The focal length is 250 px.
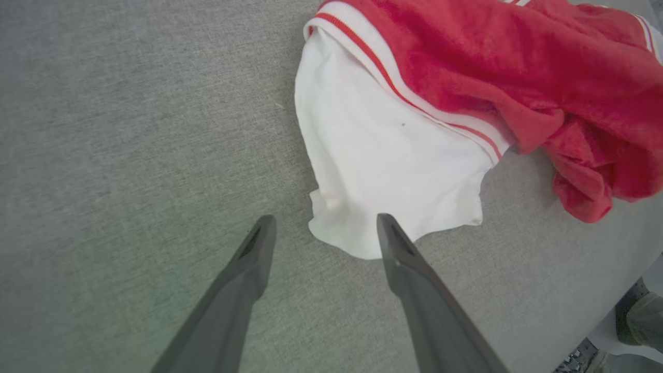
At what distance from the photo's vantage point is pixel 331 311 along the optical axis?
129 mm

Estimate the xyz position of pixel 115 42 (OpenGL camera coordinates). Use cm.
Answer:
(-10.9, 6.9, -12.4)

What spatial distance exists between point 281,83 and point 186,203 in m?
0.078

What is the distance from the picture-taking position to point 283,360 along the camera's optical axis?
120 mm

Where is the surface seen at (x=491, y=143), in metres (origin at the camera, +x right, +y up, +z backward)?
(0.097, 0.020, -0.151)

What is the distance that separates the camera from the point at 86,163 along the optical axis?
0.363ft

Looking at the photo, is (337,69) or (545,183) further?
(545,183)

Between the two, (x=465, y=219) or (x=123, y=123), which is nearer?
(x=123, y=123)

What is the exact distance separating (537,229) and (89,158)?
10.51 inches

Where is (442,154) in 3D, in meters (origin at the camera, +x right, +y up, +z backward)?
(0.064, 0.013, -0.144)

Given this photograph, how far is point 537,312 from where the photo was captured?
17.0cm

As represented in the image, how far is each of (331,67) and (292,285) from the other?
109 mm

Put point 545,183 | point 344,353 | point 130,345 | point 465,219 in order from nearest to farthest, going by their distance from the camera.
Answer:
point 130,345
point 344,353
point 465,219
point 545,183

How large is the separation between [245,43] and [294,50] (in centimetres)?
2.7

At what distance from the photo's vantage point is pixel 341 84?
0.127 meters

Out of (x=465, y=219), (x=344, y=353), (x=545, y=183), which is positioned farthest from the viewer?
(x=545, y=183)

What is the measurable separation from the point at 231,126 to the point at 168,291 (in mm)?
82

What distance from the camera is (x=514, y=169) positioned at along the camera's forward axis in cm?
17.4

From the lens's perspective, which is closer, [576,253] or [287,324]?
[287,324]

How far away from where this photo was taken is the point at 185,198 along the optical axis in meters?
0.118

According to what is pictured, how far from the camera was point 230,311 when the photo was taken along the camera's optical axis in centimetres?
6.4

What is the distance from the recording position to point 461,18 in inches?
4.99

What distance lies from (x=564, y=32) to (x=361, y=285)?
0.531 ft
